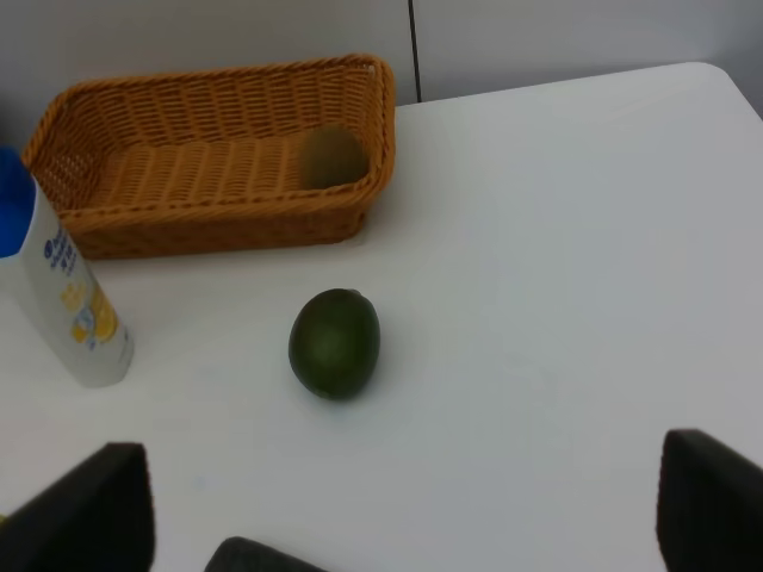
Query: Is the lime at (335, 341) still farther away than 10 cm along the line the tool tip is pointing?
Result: yes
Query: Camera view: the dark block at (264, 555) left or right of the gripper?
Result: left
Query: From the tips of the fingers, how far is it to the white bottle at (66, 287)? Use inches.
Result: around 13.9 in
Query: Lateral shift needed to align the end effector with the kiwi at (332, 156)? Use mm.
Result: 27 mm to the left
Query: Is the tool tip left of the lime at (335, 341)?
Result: no
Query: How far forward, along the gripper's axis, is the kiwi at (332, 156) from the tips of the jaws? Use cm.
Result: around 42.8 cm
